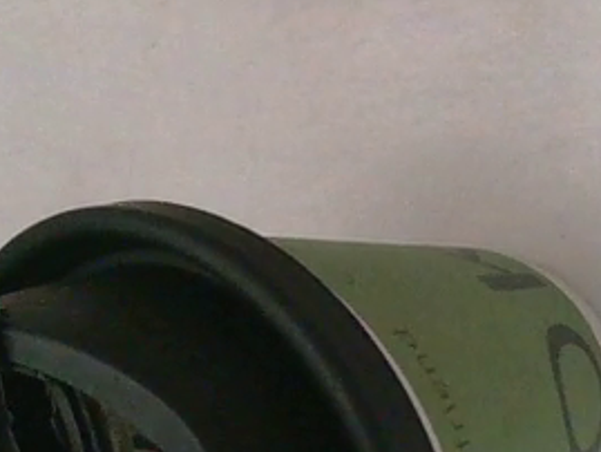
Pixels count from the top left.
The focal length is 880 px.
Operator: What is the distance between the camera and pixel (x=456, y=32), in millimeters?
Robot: ~201 millimeters.
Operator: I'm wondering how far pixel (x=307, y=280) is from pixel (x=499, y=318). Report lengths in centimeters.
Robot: ~5 centimeters.
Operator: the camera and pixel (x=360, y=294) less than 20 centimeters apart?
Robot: Yes.
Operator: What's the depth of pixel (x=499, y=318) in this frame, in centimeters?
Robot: ~13 centimeters.
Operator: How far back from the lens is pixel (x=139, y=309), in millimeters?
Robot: ~96 millimeters.
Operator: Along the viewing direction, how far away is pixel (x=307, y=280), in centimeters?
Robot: ~10 centimeters.
